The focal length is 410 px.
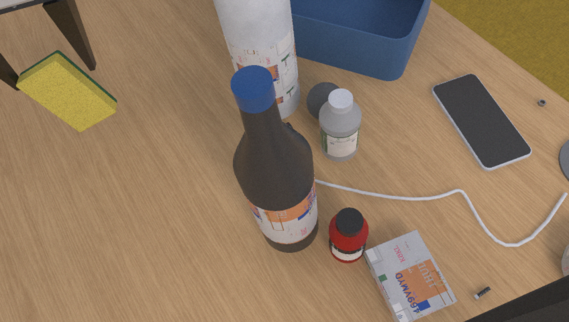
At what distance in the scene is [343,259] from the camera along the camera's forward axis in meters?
0.50

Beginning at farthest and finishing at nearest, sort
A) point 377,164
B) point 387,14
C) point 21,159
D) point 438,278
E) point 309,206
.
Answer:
point 387,14
point 21,159
point 377,164
point 438,278
point 309,206

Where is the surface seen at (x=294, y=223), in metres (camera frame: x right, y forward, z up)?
(0.010, 0.440, -0.066)

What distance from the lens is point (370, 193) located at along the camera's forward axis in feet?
1.82

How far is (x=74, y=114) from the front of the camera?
56.7cm

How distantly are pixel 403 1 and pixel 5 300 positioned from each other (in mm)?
758

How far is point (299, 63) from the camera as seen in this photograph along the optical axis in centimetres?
68.1

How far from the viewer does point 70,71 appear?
20.61 inches

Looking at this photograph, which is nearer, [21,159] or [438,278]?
[438,278]

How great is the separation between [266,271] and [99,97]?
12.68 inches

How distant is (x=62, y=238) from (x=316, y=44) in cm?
46.8

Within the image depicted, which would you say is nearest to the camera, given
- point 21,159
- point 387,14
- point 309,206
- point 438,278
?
point 309,206

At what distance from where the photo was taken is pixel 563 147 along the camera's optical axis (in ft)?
1.83

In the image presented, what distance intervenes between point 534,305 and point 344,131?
30.8cm

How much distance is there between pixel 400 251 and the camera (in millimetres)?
493

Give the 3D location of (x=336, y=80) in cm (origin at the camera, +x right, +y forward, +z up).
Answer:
(8.3, 65.6, 12.8)

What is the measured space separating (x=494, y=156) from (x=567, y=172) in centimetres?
9.2

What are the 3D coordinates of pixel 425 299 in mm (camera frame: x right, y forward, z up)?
(159, 465, -156)

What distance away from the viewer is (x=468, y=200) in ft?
1.76

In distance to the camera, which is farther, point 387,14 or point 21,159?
point 387,14

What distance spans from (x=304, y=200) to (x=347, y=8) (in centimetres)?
45.1

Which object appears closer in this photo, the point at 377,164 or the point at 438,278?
the point at 438,278

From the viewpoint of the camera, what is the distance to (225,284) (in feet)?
1.72
